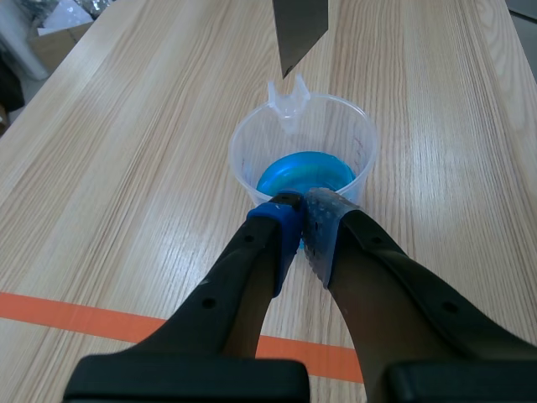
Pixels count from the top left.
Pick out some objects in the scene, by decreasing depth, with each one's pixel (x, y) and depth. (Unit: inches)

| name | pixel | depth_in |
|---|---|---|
| cardboard box | [52, 48] | 69.9 |
| clear plastic cup | [300, 121] | 9.5 |
| orange tape strip | [334, 362] | 8.4 |

